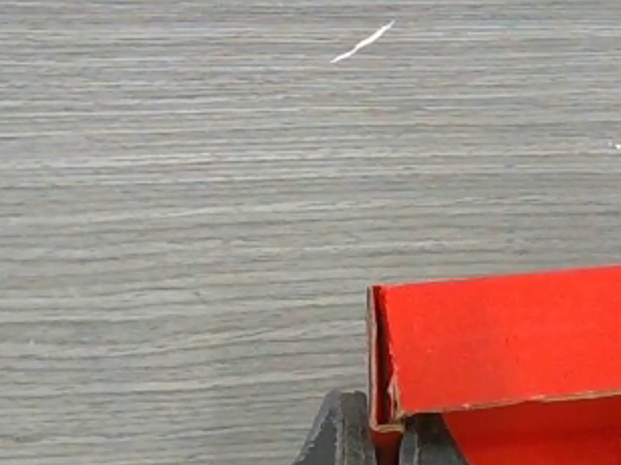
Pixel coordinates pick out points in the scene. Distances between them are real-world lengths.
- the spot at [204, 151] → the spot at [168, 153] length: 1.0 cm
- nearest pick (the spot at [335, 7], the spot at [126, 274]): the spot at [126, 274]
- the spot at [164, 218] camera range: 22.3 cm
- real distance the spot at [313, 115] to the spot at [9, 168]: 8.6 cm
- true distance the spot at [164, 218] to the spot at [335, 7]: 9.1 cm
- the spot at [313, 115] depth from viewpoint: 23.9 cm
